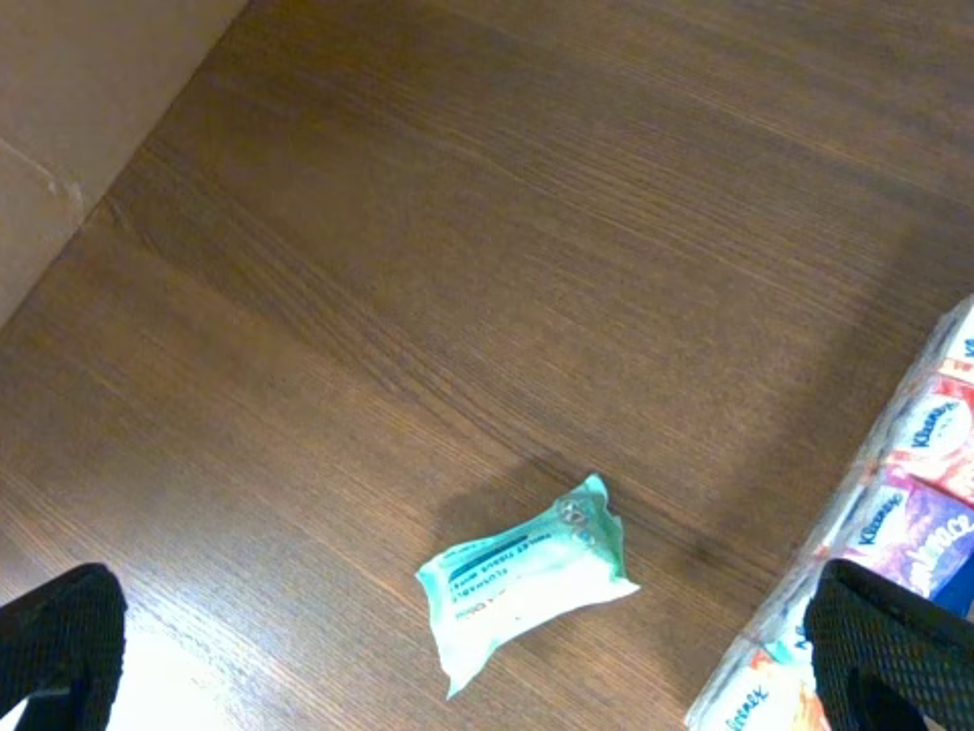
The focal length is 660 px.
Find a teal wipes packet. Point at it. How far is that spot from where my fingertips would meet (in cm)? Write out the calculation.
Where the fingertips would meet: at (485, 600), depth ~ 9.5 cm
Teal wipes packet: at (522, 589), depth ~ 34.4 cm
Forward = object depth - fingertip depth = 34.4 - 9.5 = 24.9 cm
Right of the fingertips ~ 1.7 cm
Down from the fingertips ~ 8.2 cm
Distance = sqrt(forward**2 + right**2 + down**2) = sqrt(24.9**2 + 1.7**2 + 8.2**2) = 26.3 cm
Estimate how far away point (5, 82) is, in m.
0.433
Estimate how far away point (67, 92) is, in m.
0.469
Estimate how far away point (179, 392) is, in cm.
46.0
